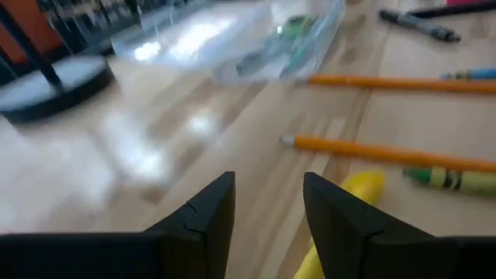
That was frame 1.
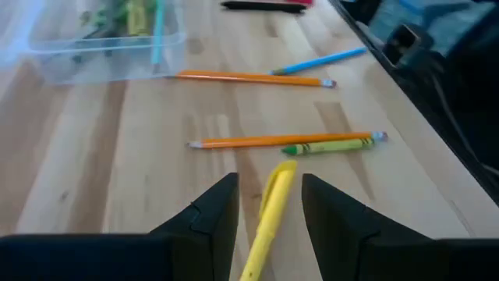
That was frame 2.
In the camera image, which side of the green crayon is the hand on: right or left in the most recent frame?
left
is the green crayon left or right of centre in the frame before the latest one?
right
